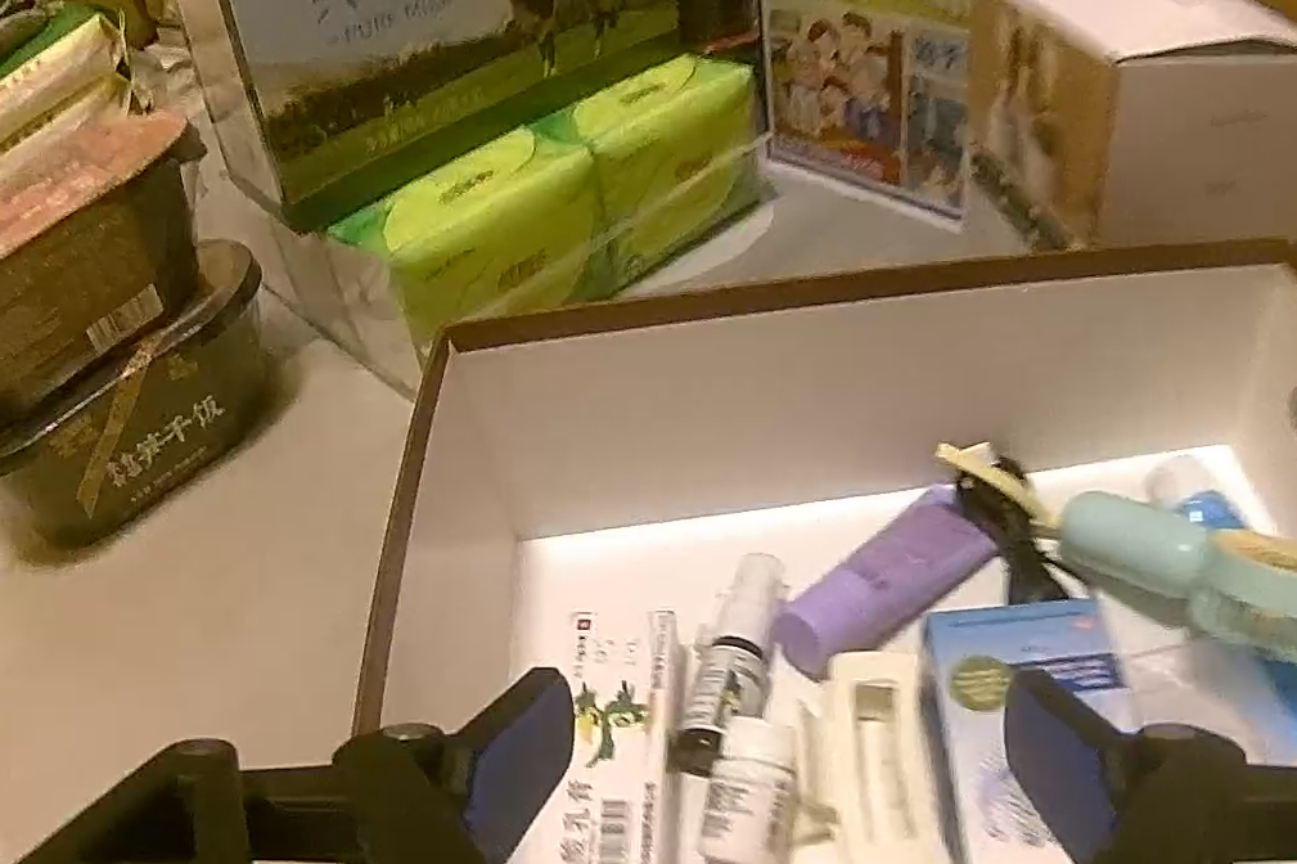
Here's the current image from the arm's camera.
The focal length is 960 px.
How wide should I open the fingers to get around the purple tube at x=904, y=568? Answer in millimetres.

34 millimetres

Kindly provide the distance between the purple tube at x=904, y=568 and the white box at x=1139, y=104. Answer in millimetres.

209 millimetres

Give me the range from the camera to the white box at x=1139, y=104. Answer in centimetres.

35.2 centimetres

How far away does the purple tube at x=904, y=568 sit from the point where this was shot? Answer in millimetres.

365 millimetres

